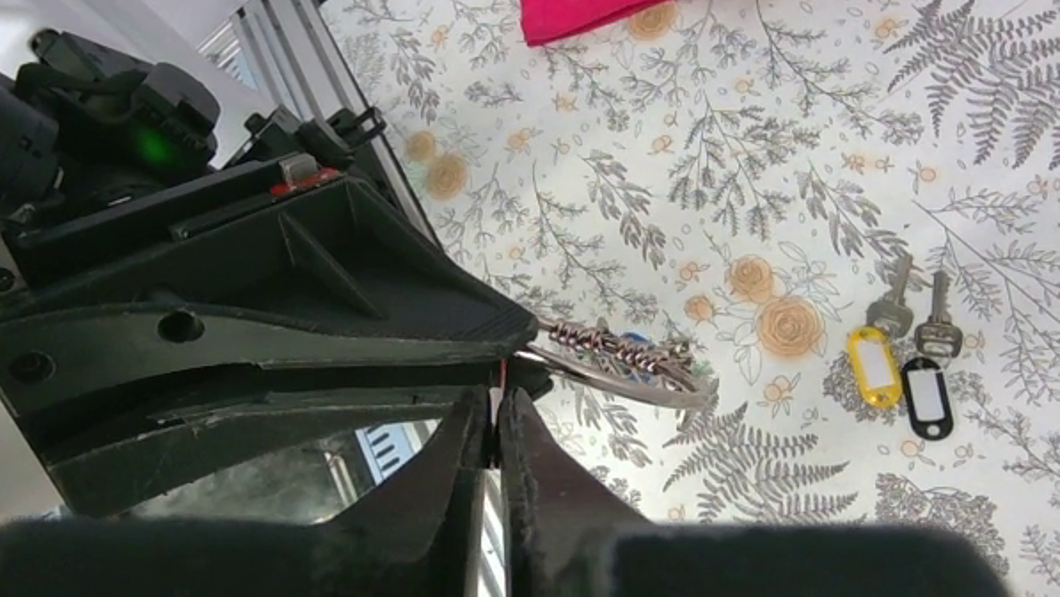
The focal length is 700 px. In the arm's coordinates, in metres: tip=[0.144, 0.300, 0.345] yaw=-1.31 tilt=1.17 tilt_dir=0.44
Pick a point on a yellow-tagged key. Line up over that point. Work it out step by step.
Yellow-tagged key: at (869, 347)
Going straight down, the gripper lands at: (713, 461)
Offset right in the image: about 0.098 m
Offset up in the image: about 0.065 m
Image right, in the arm's axes = (cos(yaw), sin(yaw)) = (cos(-1.31), sin(-1.31)) = (0.258, -0.966)
Image up, in the arm's axes = (-sin(yaw), cos(yaw)) = (0.966, 0.258)
Move = offset right * image right + offset up * image up = 0.098 * (0.258, -0.966) + 0.065 * (0.966, 0.258) = (0.088, -0.078) m
Target = tip + move = (0.144, 0.300) + (0.088, -0.078) = (0.232, 0.222) m
Length of the move = sqrt(0.088^2 + (-0.078)^2) = 0.118 m
Lined up before the move (within 0.02 m)? 0.118 >= 0.02, so no
